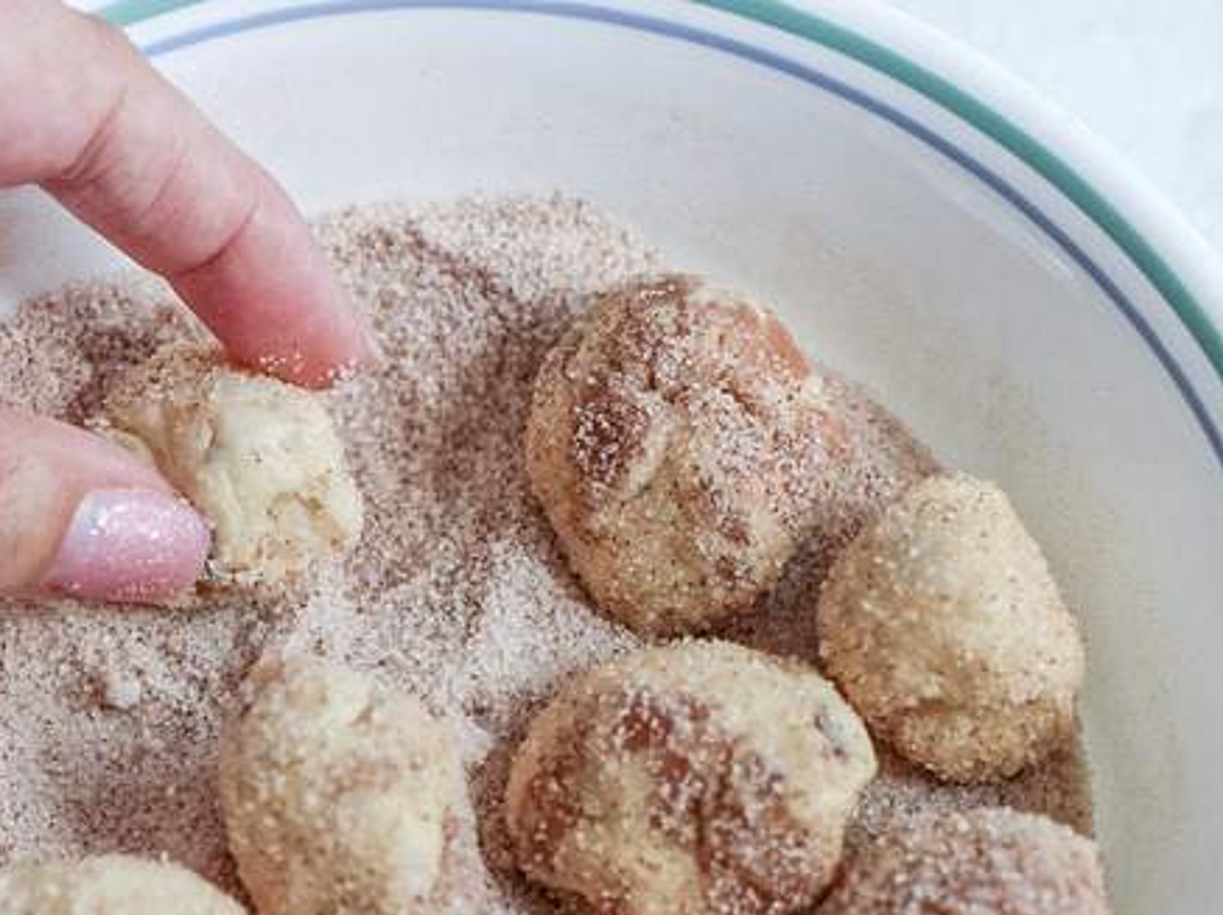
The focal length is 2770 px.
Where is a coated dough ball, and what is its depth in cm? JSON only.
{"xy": [692, 793], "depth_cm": 31.2}
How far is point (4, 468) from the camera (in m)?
0.306
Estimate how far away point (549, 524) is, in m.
0.344
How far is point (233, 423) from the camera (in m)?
0.331
